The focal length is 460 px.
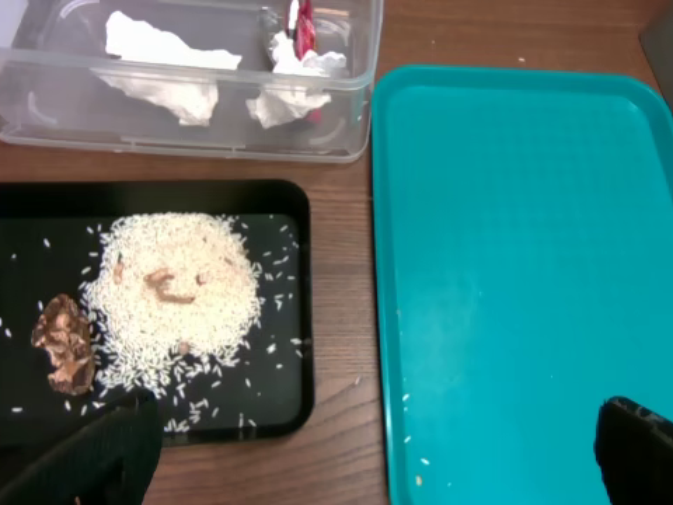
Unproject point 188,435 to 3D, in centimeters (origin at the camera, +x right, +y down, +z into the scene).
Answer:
(-10.0, 12.6, 32.2)

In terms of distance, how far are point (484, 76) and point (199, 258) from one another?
0.316 metres

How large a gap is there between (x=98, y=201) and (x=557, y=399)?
38.2 centimetres

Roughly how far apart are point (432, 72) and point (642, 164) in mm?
226

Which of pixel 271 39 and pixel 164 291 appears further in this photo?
pixel 271 39

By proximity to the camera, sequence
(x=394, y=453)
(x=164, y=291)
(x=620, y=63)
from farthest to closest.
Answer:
(x=620, y=63) → (x=164, y=291) → (x=394, y=453)

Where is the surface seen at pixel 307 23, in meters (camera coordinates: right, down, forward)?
(-0.025, -0.208, 0.416)

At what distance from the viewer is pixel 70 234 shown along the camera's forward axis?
0.373m

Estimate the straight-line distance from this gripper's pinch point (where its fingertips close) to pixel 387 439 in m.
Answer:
0.238

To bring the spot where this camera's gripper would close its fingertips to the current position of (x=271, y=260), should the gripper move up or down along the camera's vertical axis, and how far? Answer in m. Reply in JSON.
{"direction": "up", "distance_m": 0.028}

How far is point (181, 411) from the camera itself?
0.327 metres

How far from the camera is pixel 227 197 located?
0.365 metres

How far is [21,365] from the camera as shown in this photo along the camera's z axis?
33.8 centimetres

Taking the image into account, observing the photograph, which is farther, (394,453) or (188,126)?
(188,126)

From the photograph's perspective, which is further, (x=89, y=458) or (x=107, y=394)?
(x=107, y=394)

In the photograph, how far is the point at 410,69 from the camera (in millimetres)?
430

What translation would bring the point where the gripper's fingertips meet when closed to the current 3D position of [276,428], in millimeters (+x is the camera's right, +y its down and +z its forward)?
(-50, 90, 230)

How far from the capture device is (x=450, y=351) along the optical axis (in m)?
0.348

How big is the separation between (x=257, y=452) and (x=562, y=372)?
238 millimetres

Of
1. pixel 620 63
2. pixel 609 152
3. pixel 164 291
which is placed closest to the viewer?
pixel 164 291

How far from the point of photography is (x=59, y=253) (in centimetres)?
36.8

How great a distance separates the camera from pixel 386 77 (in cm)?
42.6

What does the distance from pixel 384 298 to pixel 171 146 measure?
0.223 meters

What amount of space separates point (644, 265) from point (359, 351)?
0.866 ft

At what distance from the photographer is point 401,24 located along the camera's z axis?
0.472 metres

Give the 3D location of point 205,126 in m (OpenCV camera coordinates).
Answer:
(-0.104, -0.101, 0.379)

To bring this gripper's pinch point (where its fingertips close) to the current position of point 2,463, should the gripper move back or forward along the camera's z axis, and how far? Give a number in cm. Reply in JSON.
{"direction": "back", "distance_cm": 2.8}
